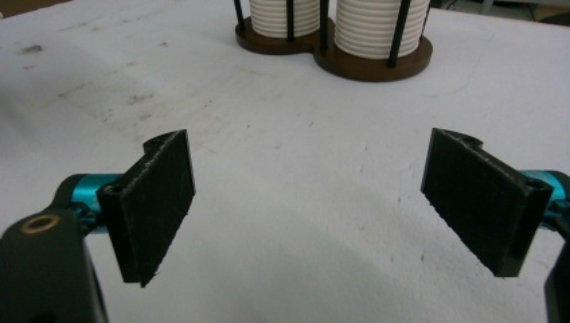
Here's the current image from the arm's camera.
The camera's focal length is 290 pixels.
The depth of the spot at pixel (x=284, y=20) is 27.8 cm.
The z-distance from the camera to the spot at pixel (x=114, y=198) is 6.2 cm.
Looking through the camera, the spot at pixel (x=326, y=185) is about 16.6 cm away.
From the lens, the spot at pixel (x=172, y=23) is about 37.9 cm away.
